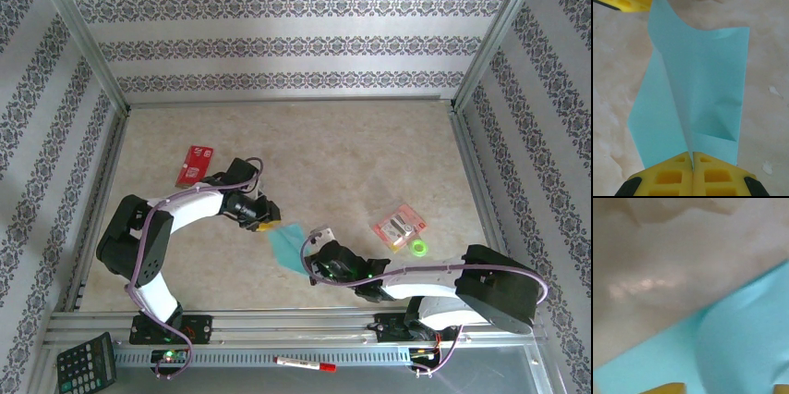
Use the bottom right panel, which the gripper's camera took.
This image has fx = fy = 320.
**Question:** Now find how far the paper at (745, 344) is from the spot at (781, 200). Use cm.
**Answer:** 6.9cm

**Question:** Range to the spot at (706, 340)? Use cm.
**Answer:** 13.9cm

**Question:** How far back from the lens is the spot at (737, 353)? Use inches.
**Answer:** 6.1in

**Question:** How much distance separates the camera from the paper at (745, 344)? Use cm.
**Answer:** 15.4cm

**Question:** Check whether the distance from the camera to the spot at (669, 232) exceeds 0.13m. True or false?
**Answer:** false

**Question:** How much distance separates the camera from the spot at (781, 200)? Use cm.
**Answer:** 12.4cm

